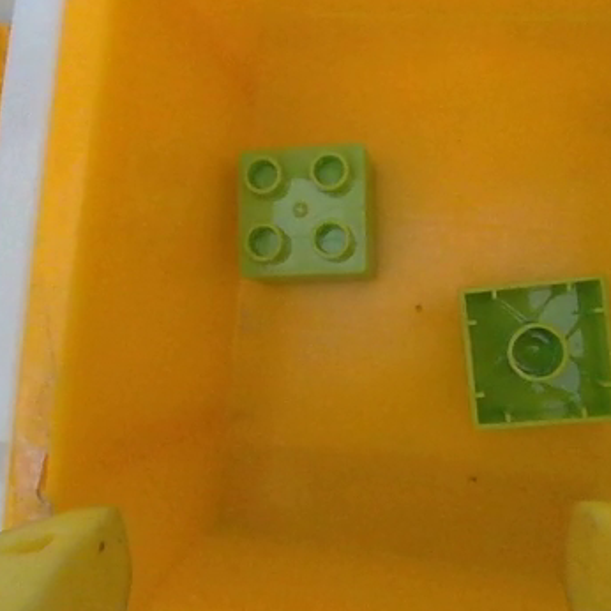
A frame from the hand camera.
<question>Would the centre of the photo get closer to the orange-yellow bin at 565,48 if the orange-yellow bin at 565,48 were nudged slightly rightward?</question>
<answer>no</answer>
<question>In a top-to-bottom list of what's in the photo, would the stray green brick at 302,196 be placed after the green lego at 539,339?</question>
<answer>no</answer>
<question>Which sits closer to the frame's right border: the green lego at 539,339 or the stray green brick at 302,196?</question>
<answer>the green lego</answer>
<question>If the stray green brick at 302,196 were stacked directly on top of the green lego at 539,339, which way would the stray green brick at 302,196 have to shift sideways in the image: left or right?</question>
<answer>right</answer>
